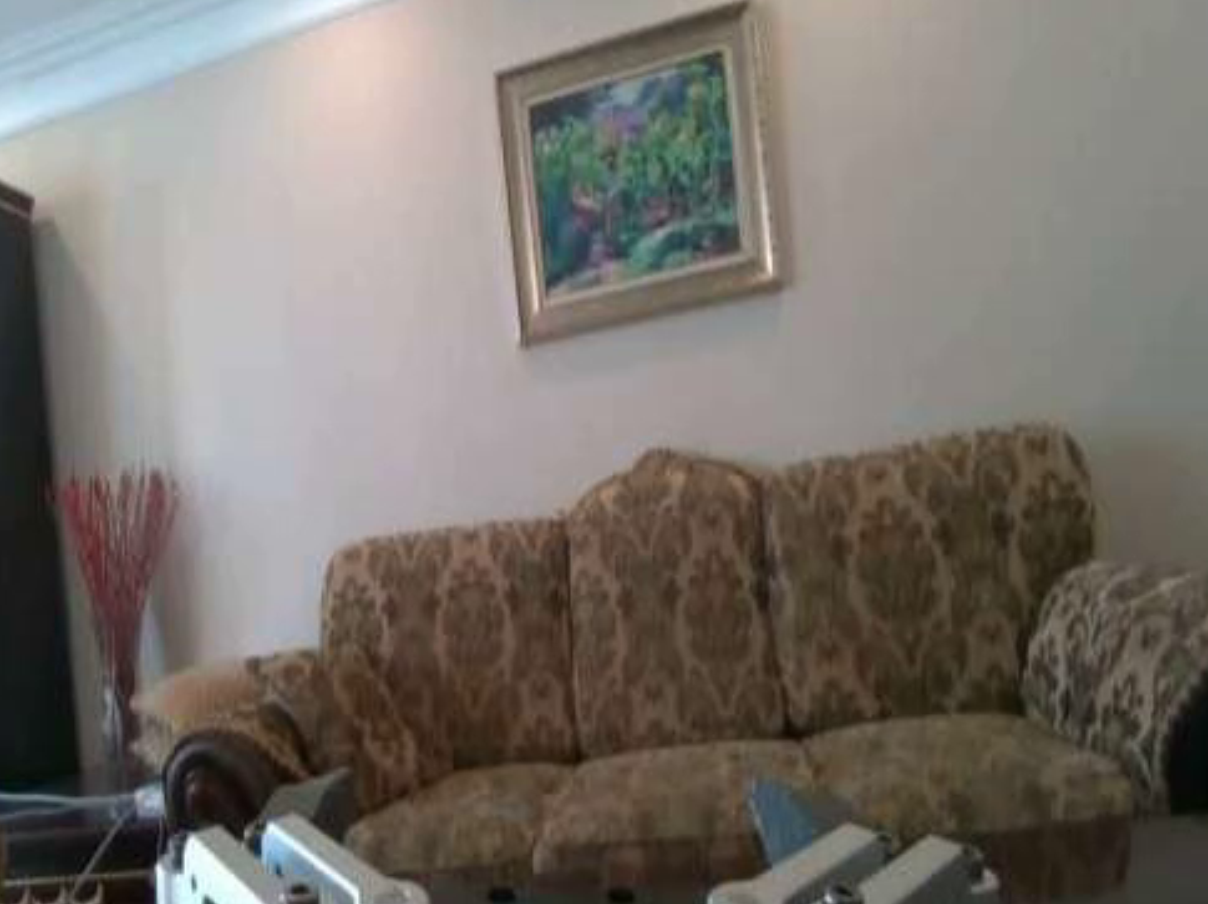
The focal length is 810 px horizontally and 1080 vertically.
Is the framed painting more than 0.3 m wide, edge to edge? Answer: Yes
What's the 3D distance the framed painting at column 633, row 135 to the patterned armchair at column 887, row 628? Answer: 1.30 m
